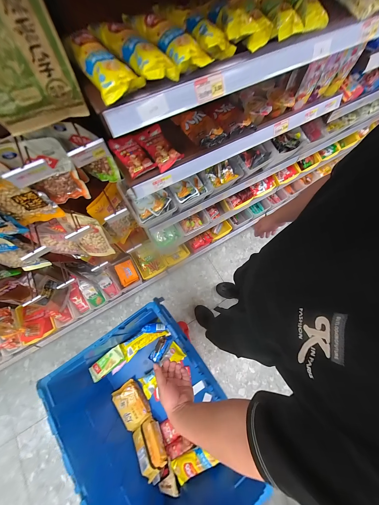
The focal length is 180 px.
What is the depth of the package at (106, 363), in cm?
70.5
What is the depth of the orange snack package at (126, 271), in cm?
114.7
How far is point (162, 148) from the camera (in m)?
0.536
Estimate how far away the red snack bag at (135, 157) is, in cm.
53.4
